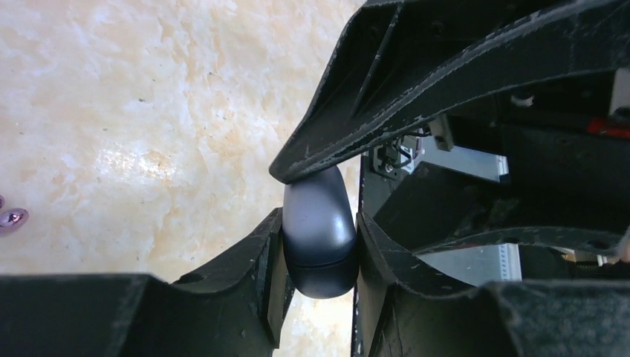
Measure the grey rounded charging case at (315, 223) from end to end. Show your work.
Actual size ≈ 4.5 cm
Endpoints: (306, 178), (331, 297)
Size in pixels = √((331 − 306)² + (297 − 178)²) = 122 px
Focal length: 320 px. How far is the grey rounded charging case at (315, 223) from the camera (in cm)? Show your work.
Depth = focal length × actual size / size in pixels = 320 × 4.5 / 122 = 11.8 cm
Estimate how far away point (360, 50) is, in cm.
13.8
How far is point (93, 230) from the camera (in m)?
0.259
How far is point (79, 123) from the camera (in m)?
0.267
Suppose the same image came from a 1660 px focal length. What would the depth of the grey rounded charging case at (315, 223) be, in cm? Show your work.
Depth = focal length × actual size / size in pixels = 1660 × 4.5 / 122 = 61.2 cm
